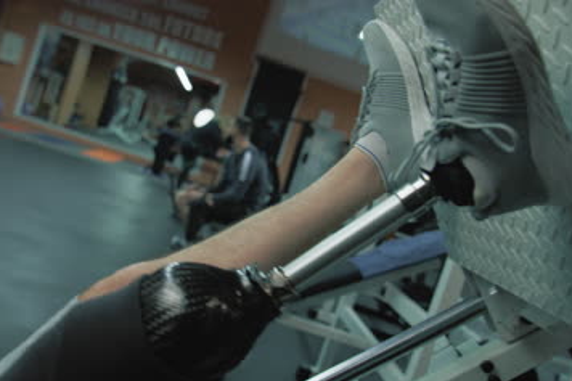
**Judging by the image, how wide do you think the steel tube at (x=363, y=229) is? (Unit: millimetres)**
30

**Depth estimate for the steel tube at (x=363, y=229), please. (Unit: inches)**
34.6

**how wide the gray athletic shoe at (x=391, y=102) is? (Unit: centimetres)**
9.1

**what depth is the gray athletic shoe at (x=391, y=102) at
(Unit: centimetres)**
99.1

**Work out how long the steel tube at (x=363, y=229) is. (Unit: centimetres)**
21.0

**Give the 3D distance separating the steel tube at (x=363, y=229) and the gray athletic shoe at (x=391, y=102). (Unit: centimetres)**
21.3

